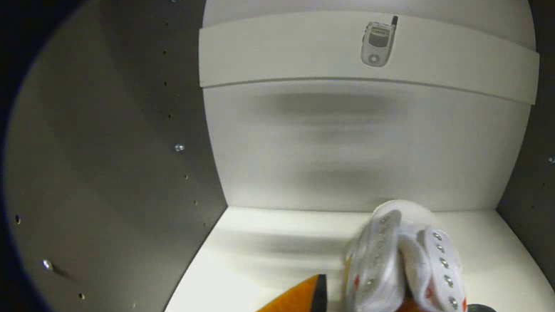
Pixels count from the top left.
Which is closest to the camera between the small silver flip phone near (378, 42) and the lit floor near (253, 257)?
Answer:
The small silver flip phone.
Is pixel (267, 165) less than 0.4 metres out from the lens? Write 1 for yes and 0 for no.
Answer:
1
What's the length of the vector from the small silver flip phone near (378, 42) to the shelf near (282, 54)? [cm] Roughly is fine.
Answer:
8 centimetres.
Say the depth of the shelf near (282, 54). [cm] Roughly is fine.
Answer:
19 centimetres.
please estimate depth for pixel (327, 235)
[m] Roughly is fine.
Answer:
0.21 metres.
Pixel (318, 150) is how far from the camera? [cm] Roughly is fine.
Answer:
22 centimetres.
